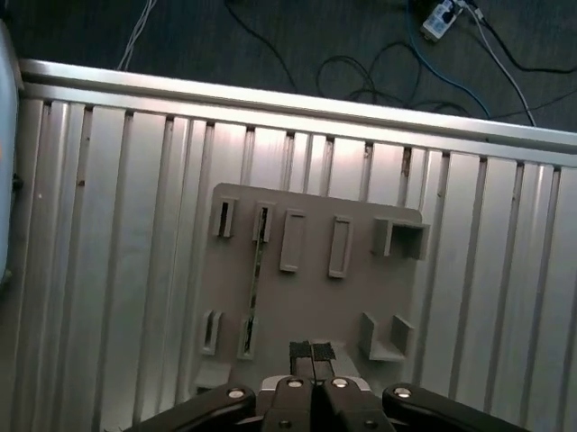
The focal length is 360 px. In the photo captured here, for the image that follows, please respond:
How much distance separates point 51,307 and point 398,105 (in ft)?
3.737

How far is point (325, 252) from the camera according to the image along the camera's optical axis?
0.349 m

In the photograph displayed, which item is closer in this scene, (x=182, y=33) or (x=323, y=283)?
(x=323, y=283)

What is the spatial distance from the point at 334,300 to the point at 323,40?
107.2 cm

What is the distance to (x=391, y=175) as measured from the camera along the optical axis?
1.176 ft

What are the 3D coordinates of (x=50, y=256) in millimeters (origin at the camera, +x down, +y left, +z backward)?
(35, 231, -346)

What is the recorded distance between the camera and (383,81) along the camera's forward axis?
118.8cm

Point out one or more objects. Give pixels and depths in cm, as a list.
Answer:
- grey slotted fixture plate (361, 279): 35.2 cm

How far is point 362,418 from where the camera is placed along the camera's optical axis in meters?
0.093

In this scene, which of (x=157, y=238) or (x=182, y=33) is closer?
(x=157, y=238)

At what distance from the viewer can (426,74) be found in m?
1.194

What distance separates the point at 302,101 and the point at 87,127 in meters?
0.214

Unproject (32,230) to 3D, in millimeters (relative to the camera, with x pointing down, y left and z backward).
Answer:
(9, 249, -345)

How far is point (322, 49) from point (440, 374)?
109.2 cm

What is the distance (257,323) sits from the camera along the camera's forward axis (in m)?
0.327

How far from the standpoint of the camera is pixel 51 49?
1.151 metres

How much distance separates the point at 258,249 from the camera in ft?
1.073
